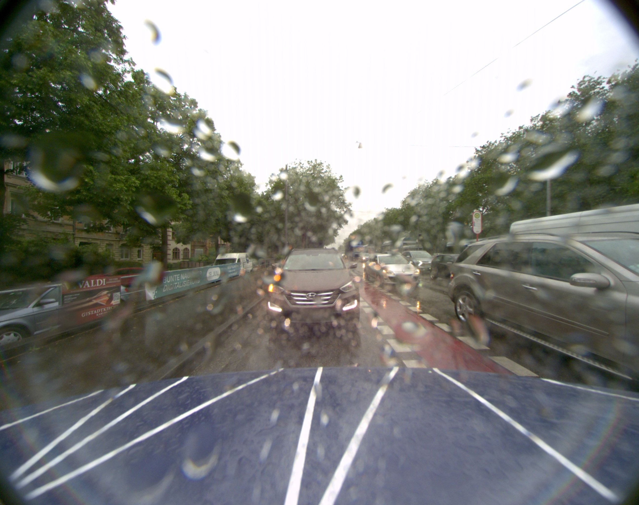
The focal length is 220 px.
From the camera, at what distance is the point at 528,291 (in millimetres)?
3126

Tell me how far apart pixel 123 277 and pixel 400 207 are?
237ft

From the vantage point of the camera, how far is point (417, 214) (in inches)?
2177

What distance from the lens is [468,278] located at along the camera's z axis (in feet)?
14.7

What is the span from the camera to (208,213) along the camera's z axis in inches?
771

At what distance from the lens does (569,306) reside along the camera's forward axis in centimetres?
260

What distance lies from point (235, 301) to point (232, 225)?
23227 millimetres

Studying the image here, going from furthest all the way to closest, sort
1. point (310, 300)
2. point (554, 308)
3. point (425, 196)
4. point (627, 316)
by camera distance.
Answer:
point (425, 196) → point (310, 300) → point (554, 308) → point (627, 316)

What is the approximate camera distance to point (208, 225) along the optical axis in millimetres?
19927

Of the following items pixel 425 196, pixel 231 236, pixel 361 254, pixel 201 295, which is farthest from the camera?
pixel 425 196

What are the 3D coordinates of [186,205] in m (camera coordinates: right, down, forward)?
(-7.79, -2.87, 13.07)

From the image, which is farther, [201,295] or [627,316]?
[201,295]

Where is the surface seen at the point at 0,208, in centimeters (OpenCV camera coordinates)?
(-1312, -189, 919)

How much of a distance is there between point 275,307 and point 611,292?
4187 millimetres

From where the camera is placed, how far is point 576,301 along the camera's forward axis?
2.42 metres

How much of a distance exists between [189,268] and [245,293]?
2999 cm

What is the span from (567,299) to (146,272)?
21544mm

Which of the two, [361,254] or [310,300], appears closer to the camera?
[310,300]

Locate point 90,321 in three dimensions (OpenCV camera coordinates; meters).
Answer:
(-4.59, 1.32, 4.48)

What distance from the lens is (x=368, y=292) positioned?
9180 millimetres

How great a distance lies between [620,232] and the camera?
14.8 feet

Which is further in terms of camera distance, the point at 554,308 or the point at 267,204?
the point at 267,204

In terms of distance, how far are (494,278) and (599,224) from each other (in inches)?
137
